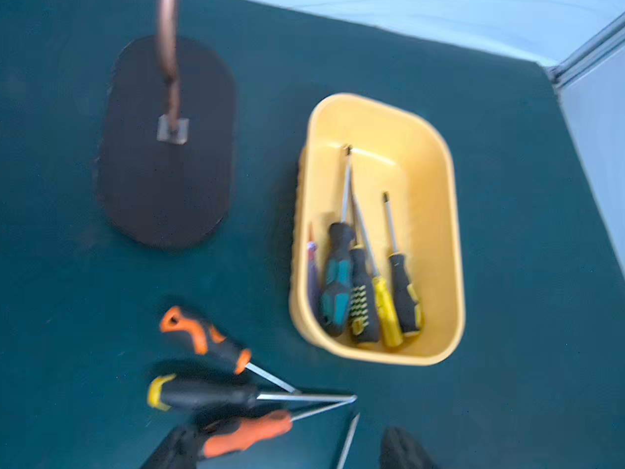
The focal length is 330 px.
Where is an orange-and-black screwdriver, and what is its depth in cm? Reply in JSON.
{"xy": [194, 329], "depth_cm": 27.6}
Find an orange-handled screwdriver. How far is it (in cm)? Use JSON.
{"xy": [230, 436], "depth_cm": 26.1}
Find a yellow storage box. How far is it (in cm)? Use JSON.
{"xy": [402, 162], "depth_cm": 40.0}
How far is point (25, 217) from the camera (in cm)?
28.2
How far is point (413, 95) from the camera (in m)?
0.461
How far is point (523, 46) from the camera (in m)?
0.553
